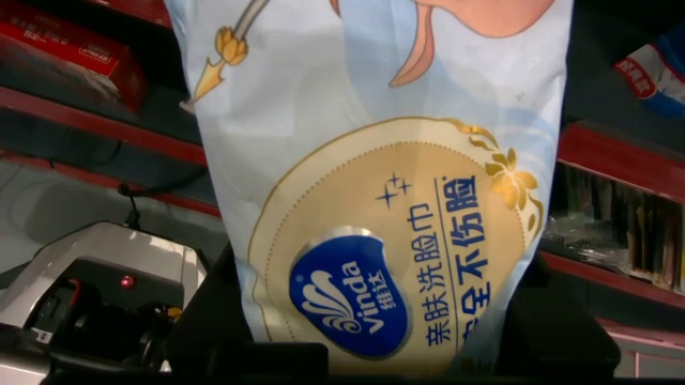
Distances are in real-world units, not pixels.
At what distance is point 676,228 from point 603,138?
0.701 metres

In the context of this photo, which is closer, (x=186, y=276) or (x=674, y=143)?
(x=674, y=143)

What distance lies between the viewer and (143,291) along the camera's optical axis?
3.007 ft

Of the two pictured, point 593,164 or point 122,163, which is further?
point 122,163

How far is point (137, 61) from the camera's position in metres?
0.576

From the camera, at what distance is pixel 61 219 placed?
0.909 m

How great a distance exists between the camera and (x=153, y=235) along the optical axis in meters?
0.902

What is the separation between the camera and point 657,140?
1.093 ft

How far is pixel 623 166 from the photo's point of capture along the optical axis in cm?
34.0

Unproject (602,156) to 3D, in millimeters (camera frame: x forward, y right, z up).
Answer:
(337, 255, 33)

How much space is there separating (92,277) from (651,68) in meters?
1.116

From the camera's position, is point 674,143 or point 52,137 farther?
point 52,137

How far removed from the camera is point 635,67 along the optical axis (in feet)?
1.081

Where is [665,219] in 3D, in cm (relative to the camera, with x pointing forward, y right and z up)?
(78.2, 73.4, -6.6)

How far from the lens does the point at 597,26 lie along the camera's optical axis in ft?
1.147

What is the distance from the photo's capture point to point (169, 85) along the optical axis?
62.8 centimetres

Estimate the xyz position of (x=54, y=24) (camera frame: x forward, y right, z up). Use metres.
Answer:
(0.513, -0.422, 0.246)

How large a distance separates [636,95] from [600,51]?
0.055 m

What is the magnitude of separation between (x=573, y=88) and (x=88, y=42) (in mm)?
643

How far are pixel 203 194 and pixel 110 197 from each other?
0.263 m

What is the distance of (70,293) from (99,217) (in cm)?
20.1
